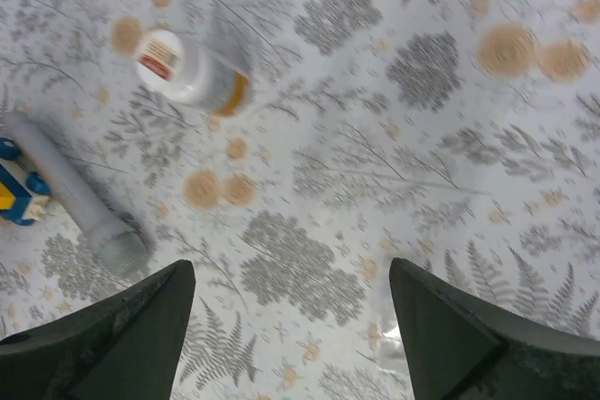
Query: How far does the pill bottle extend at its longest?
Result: 100 mm.
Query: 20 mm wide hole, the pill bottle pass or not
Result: Nope.
